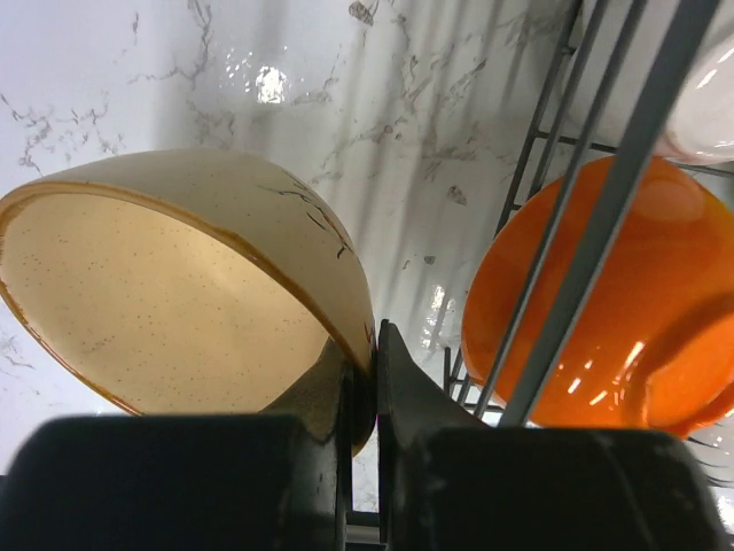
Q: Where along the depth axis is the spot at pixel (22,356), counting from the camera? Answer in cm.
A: The estimated depth of the spot at pixel (22,356) from the camera is 23.1 centimetres.
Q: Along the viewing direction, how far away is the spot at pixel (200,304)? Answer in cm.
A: Seen from the camera, the spot at pixel (200,304) lies at a depth of 16.4 centimetres.
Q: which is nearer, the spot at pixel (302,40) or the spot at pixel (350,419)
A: Out of the spot at pixel (302,40) and the spot at pixel (350,419), closest to the camera is the spot at pixel (350,419).
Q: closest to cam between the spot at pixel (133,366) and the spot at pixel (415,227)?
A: Out of the spot at pixel (133,366) and the spot at pixel (415,227), closest to the camera is the spot at pixel (133,366).
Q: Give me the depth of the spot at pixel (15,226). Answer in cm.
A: Seen from the camera, the spot at pixel (15,226) lies at a depth of 11.5 centimetres.
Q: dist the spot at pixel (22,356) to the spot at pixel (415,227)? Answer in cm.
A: The segment joining the spot at pixel (22,356) and the spot at pixel (415,227) has a length of 21.4 centimetres.
